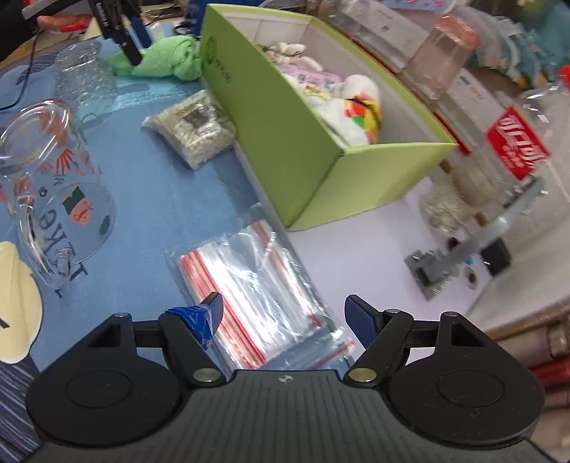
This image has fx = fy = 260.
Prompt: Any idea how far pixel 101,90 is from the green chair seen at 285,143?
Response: This photo doesn't show any green chair.

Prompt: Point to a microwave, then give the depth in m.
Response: I don't see any microwave in this image.

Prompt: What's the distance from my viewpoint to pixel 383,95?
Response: The camera is 0.250 meters from pixel 383,95.

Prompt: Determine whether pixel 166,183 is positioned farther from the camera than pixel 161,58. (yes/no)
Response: no

